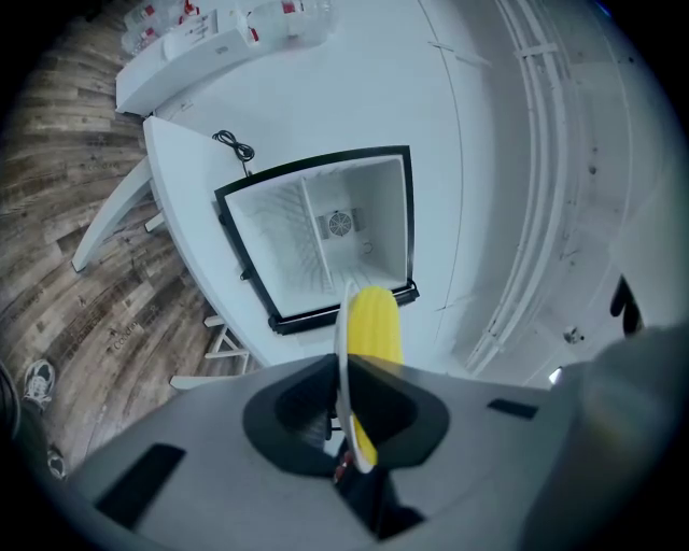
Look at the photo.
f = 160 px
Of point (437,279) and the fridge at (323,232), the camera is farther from point (437,279).
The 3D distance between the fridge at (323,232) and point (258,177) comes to 0.316 m.
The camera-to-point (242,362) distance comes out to 1.097 m.
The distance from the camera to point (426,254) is 1.320 m.
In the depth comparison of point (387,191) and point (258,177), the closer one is point (258,177).
